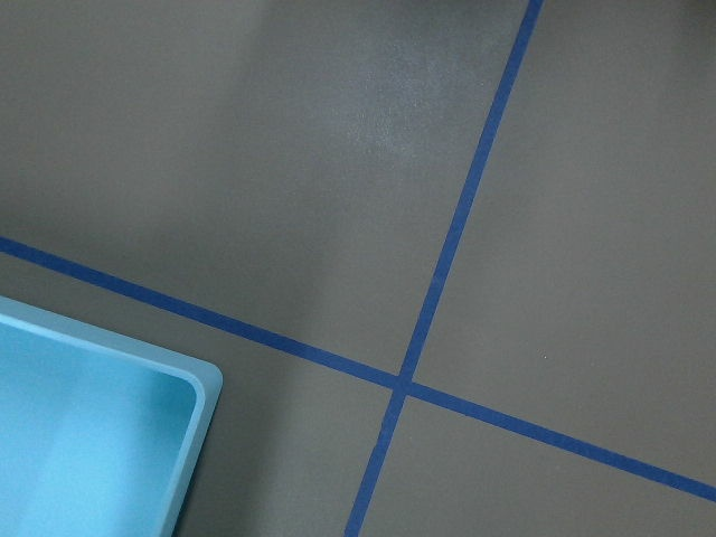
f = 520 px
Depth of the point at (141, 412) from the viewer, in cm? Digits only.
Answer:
35.5
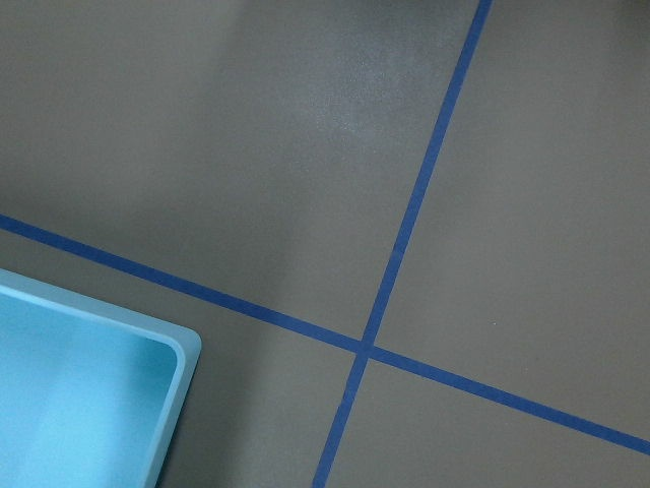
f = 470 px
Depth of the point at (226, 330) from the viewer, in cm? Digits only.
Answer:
36.2
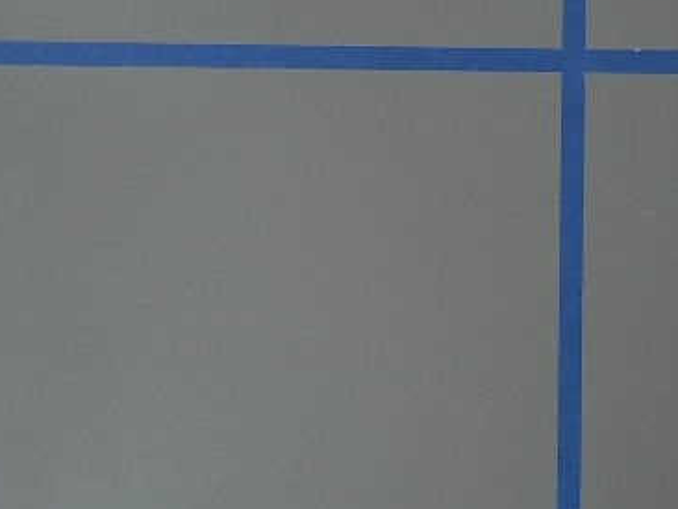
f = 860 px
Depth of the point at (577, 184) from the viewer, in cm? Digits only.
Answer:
35.8
